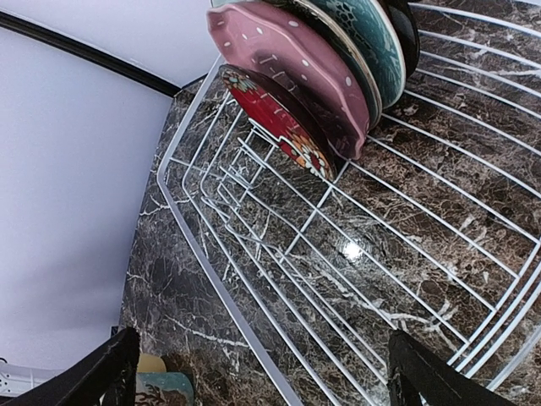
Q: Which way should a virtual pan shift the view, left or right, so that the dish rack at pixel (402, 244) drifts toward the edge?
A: left
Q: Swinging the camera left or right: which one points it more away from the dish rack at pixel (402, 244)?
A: left
